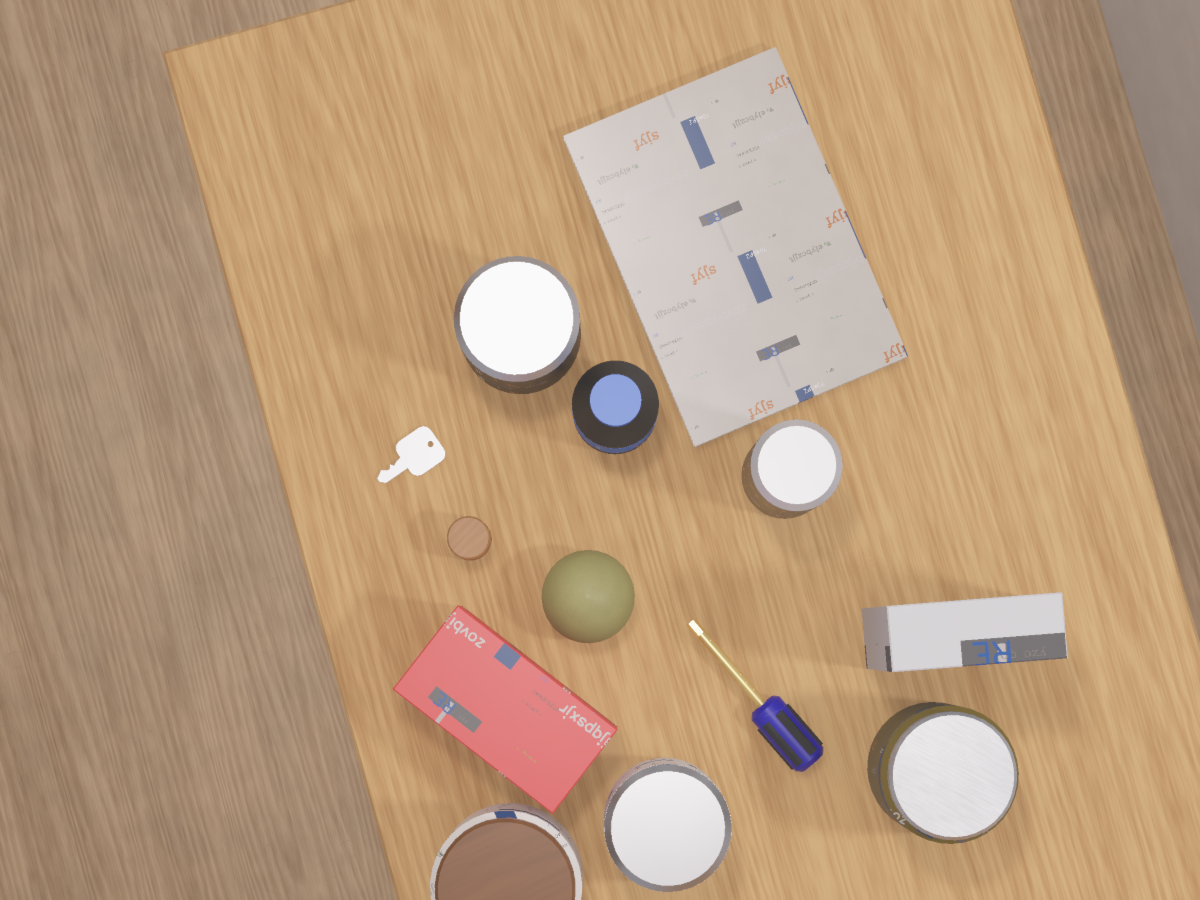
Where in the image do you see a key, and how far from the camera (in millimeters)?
(415,454), 2046 millimeters

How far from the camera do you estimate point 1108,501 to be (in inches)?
80.63

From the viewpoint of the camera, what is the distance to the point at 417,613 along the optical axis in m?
2.044

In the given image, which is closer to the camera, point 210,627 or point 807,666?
point 807,666

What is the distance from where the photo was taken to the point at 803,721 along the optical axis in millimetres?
2025

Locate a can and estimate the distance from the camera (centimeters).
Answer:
(791, 469), 191.5 centimeters

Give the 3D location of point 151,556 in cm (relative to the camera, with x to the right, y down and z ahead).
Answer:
(-36.8, 8.7, 272.5)

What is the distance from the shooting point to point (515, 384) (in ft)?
6.452

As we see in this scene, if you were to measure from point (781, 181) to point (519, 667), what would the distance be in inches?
13.52

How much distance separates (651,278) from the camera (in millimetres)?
2042

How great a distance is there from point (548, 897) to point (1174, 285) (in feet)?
3.404

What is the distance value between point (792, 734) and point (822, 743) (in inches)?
0.84

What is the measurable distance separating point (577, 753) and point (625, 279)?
29.6cm

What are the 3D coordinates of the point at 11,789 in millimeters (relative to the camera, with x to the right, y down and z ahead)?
(-481, 277, 2715)

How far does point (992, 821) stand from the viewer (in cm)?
191.3

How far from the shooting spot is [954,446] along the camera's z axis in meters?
2.050

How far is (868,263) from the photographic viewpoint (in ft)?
6.705

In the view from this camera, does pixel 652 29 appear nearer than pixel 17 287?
Yes
